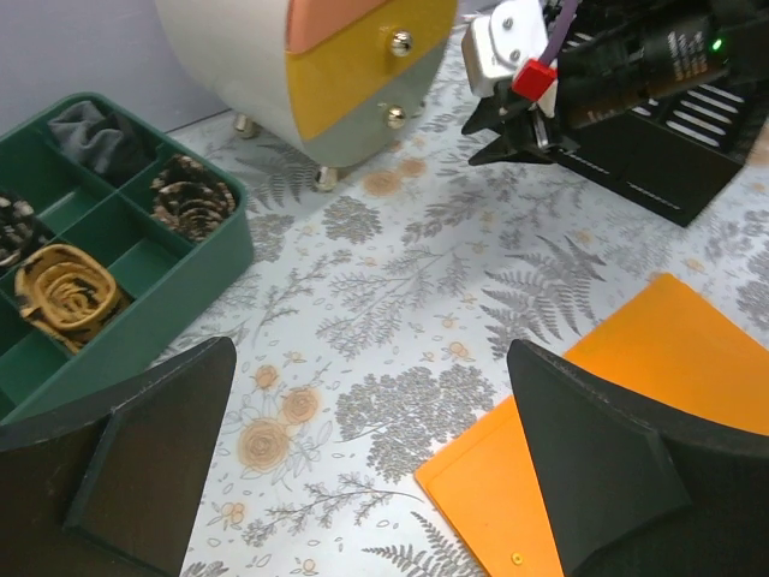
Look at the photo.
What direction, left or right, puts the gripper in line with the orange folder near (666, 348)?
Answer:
Right.
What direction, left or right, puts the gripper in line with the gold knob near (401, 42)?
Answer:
Right.
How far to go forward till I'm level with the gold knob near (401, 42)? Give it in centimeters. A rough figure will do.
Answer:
34 centimeters.
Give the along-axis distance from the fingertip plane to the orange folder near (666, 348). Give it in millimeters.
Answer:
144 millimeters.
